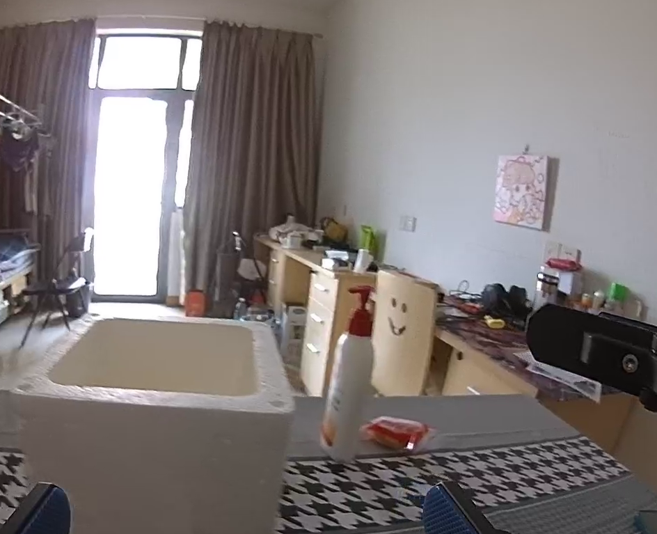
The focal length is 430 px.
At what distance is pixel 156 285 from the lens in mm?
3776

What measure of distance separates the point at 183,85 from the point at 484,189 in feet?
9.72

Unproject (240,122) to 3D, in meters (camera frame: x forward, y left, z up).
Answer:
(3.716, 0.738, 1.344)

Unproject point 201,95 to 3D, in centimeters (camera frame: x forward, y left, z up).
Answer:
(356.6, 105.5, 159.8)

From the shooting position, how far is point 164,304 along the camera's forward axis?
12.246ft

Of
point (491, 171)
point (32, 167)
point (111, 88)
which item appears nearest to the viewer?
point (491, 171)

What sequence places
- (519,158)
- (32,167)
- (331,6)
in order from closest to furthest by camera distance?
(519,158) → (32,167) → (331,6)

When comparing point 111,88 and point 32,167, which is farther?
point 111,88

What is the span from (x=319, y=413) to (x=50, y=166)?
3.59 m

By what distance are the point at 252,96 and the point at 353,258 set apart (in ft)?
7.48

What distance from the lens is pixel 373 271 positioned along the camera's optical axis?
2.28m

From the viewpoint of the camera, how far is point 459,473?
46.6cm

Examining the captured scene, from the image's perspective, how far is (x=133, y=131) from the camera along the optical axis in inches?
138.96

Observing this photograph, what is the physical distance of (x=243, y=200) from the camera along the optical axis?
382.8 cm

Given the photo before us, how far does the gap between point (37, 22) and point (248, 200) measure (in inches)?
108.06

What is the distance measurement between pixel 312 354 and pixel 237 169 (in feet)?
7.04

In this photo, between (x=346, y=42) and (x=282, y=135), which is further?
(x=282, y=135)

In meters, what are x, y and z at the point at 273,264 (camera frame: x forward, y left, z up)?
(3.128, 0.401, 0.021)

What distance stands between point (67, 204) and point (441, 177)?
9.753 ft

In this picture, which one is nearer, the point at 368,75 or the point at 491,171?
the point at 491,171

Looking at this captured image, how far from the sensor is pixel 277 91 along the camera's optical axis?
12.466 feet

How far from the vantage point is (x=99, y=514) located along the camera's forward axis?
21.0 centimetres

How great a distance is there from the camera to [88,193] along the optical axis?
3336mm
